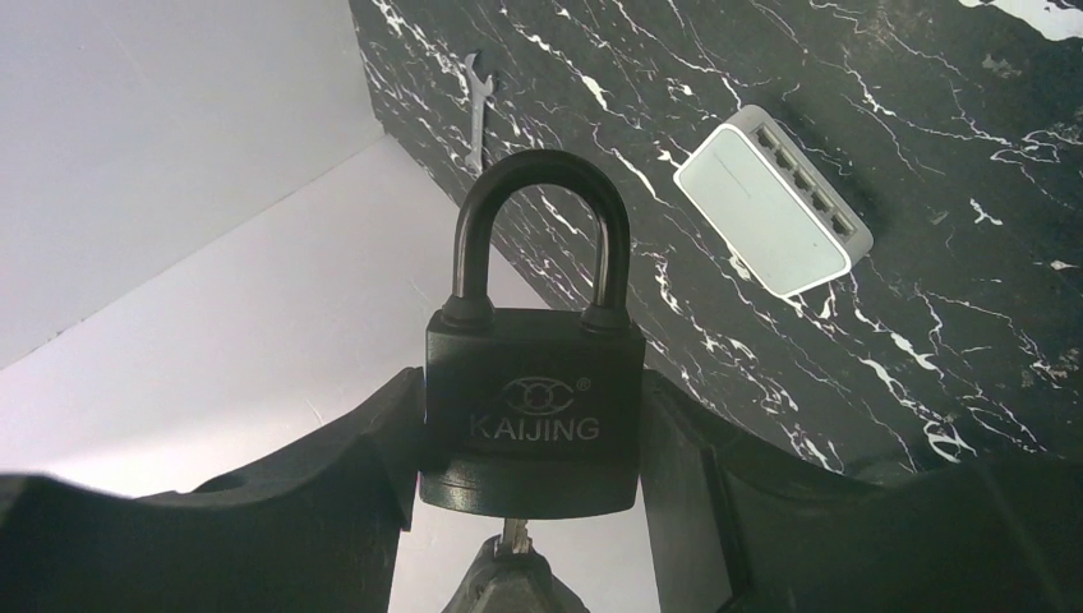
to get centred horizontally in the frame, the white rectangular network switch located at column 773, row 197 needs to go left.
In the image, the silver flat wrench located at column 477, row 107 is, relative to the white rectangular network switch located at column 773, row 197, on the left.
The way the silver flat wrench located at column 477, row 107 must go, vertically in the frame, to land at the dark arched shackle located at column 614, row 256 is down.
